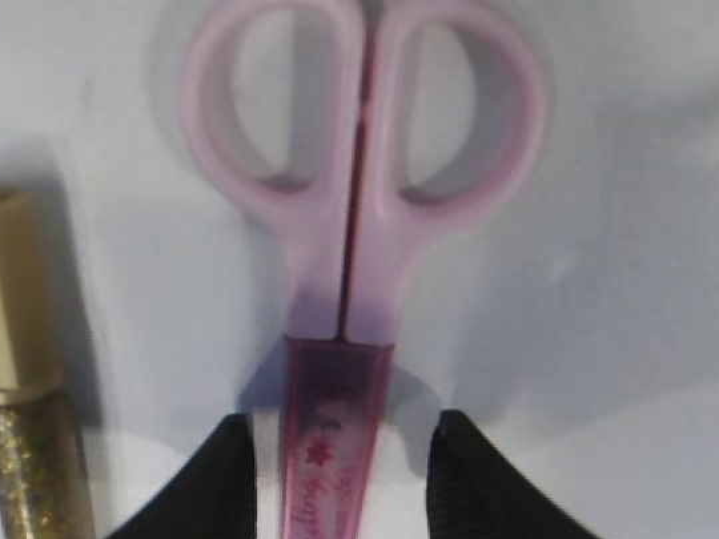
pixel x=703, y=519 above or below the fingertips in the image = below
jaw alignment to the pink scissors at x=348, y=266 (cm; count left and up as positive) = [-0.2, 3.2]
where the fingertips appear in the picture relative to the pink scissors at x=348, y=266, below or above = below
